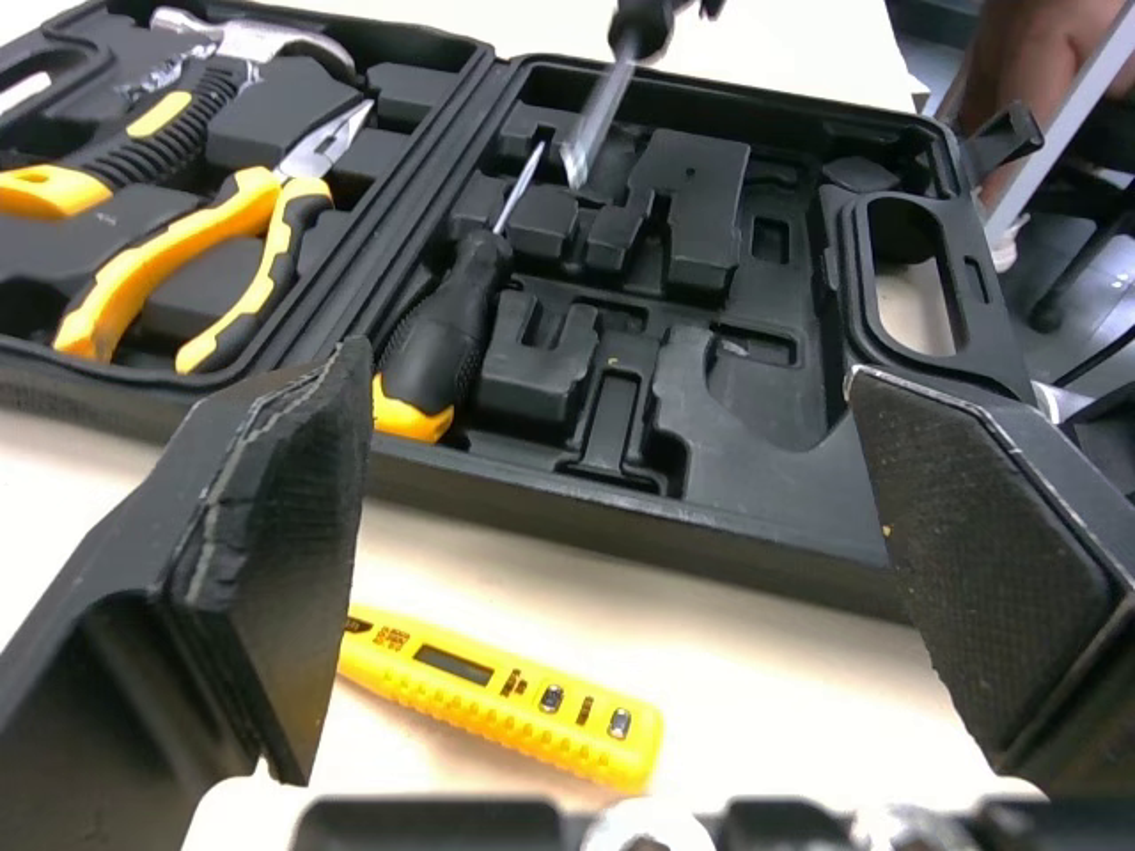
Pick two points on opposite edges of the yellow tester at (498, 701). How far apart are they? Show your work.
True span ≈ 1.9 cm
Edge pixels: (484, 739), (517, 654)
Span in the image = √((517 - 484)² + (739 - 654)²) = 91 px
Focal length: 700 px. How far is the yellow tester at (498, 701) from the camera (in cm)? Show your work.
Distance from the camera = focal length · true span / span in the image = 700 · 1.9 / 91 = 14.6 cm
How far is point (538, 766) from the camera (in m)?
0.15
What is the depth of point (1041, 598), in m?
0.06
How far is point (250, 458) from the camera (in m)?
0.06
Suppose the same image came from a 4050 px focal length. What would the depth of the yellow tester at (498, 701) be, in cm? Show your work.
Distance from the camera = focal length · true span / span in the image = 4050 · 1.9 / 91 = 84.6 cm
